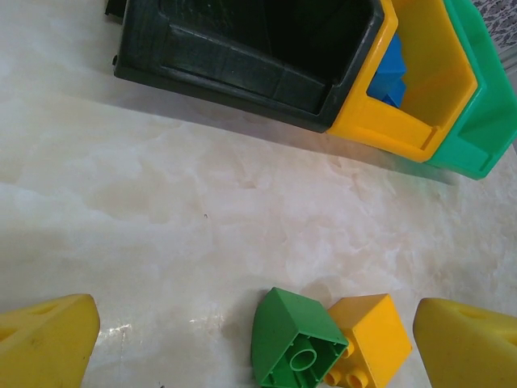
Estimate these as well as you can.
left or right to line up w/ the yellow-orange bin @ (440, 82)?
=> Horizontally, the yellow-orange bin @ (440, 82) is offset from the gripper to the right.
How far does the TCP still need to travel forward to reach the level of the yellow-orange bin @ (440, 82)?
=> In the gripper's forward direction, the gap from the tips to the yellow-orange bin @ (440, 82) measures 19.3 cm.
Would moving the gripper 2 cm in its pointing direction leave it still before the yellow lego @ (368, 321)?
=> yes
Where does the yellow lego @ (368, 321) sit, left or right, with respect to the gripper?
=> Measured against the claw, the yellow lego @ (368, 321) lies right.
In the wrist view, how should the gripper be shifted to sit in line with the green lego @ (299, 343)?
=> In the plane perpendicular to the gripper's axis, the tool must move to align with the green lego @ (299, 343) by 1.9 cm right and 4.7 cm down.
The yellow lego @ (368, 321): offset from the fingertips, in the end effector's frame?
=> The hand-frame displacement from the fingertips to the yellow lego @ (368, 321) is 5.5 cm right, 5.1 cm down and 4.3 cm forward.
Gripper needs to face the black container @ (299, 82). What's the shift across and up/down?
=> Relative to where the gripper currently aims, the black container @ (299, 82) lies 2.2 cm right and 5.3 cm up.
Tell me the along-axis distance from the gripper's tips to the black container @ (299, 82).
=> To be level with the black container @ (299, 82), the gripper must still advance 10.4 cm.
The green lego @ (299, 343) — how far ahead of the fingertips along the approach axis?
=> The axial distance from the jaws to the green lego @ (299, 343) is 2.8 cm.
